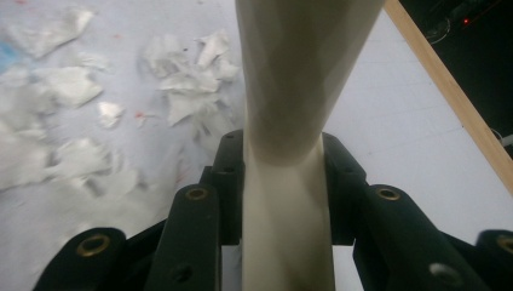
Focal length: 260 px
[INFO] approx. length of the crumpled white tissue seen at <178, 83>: 3.8 cm.
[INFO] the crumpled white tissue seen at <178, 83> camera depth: 17.2 cm.
